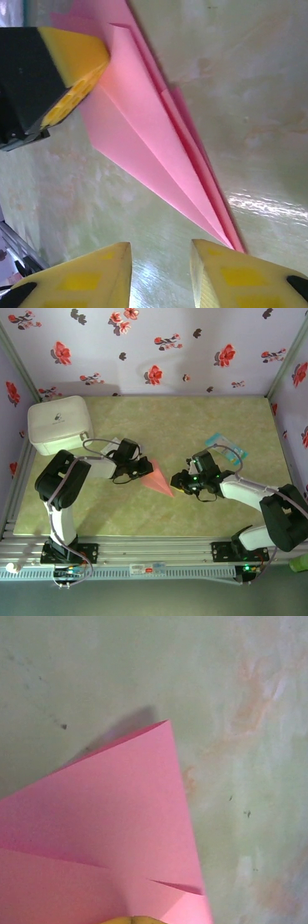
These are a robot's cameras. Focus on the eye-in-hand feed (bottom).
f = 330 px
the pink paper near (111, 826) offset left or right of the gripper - Left: 0.005 meters
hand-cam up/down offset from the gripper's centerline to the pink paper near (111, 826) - Up: 0.028 meters
